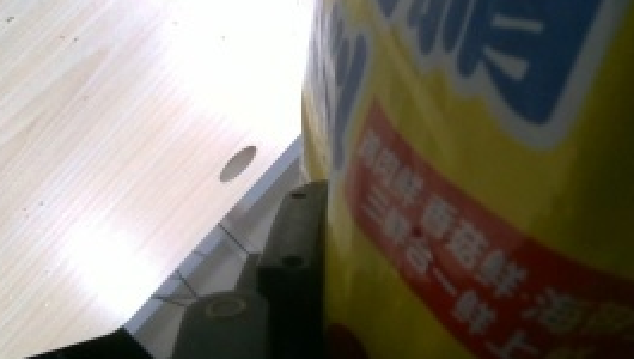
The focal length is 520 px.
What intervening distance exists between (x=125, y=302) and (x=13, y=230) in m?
0.32

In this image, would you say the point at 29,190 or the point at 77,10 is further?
the point at 29,190

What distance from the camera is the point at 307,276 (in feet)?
0.28

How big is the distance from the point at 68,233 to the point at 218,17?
8.36 inches

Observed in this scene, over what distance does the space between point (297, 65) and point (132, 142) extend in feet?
0.54

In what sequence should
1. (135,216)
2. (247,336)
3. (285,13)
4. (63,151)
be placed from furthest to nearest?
(135,216), (285,13), (63,151), (247,336)

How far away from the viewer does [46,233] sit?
0.40 metres

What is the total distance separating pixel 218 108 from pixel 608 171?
403mm

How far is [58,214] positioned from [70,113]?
109 mm

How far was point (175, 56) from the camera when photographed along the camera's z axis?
33.4 cm

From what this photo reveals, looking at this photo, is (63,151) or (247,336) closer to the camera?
(247,336)

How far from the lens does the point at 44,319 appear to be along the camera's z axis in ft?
1.68

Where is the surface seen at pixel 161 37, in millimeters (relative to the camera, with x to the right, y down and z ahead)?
(-90, -83, 311)

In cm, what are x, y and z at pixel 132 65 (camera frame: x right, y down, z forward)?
(-10.7, -6.6, 31.4)

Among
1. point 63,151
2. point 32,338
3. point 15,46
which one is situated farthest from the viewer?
point 32,338

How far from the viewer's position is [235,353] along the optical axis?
7.0cm

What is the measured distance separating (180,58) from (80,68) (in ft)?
0.23

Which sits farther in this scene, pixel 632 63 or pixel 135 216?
pixel 135 216

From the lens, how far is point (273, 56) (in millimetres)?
425

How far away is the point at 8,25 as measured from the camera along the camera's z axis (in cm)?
23.4

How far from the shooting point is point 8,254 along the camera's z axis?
382 mm

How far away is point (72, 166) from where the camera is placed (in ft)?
1.15

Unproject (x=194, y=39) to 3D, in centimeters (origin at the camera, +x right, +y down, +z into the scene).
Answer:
(-7.6, -8.8, 33.4)
